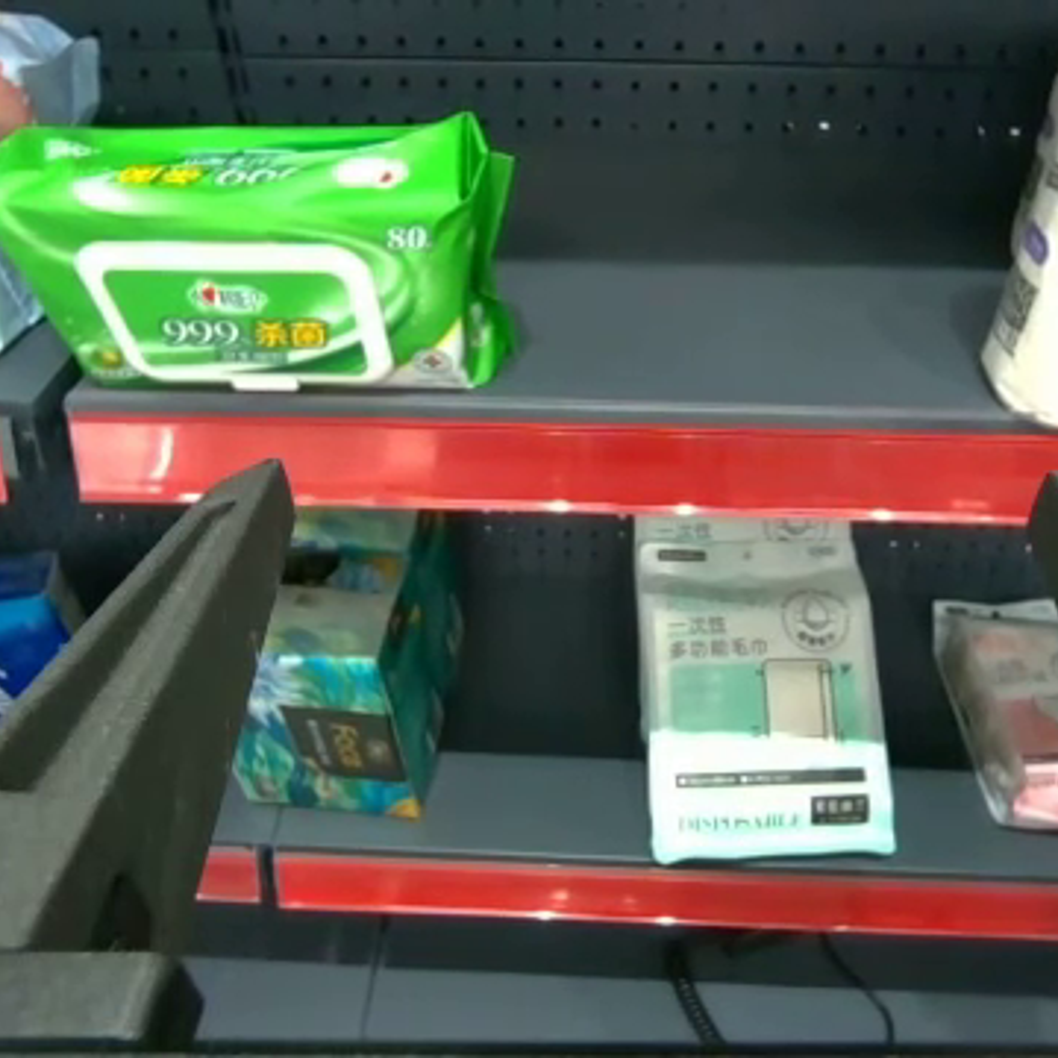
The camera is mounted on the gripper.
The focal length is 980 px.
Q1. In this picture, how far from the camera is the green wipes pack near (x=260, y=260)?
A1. The camera sees the green wipes pack near (x=260, y=260) at a depth of 365 mm.

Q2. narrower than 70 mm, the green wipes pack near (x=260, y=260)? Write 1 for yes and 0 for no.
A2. 0

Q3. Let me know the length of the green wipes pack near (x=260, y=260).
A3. Based on the photo, the length of the green wipes pack near (x=260, y=260) is estimated at 183 mm.

